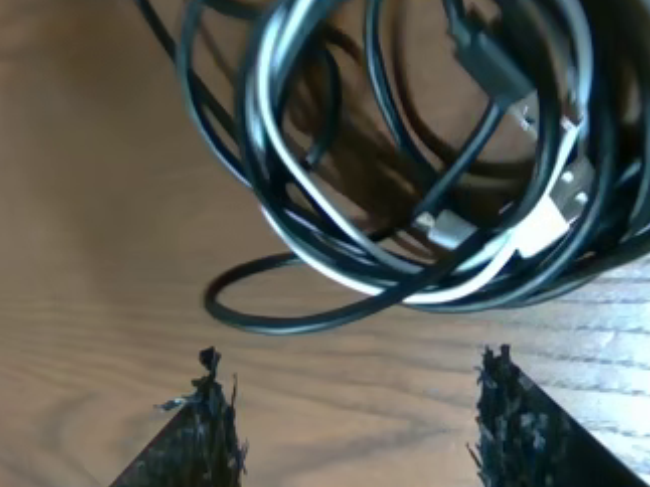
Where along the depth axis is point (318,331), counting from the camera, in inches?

Approximately 9.0 inches

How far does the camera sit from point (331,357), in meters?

Approximately 0.240 meters

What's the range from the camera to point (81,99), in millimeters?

Approximately 300 millimeters

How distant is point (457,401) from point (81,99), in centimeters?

Approximately 21.4 centimeters

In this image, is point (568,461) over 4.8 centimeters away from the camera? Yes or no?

Yes

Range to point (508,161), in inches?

Approximately 7.0 inches

